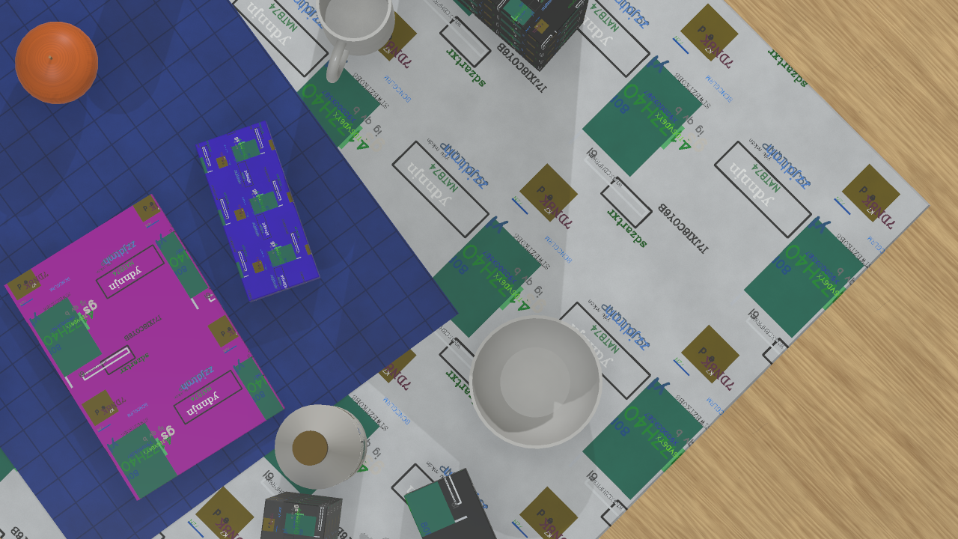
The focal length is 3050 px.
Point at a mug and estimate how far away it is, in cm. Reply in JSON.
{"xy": [354, 29], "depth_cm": 293.2}
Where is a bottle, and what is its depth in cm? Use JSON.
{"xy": [320, 446], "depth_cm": 261.5}
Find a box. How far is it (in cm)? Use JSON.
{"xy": [257, 211], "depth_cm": 290.1}
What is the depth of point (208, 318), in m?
2.909
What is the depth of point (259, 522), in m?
2.913
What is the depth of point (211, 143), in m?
2.905
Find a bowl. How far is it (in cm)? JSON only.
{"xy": [535, 382], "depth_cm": 291.5}
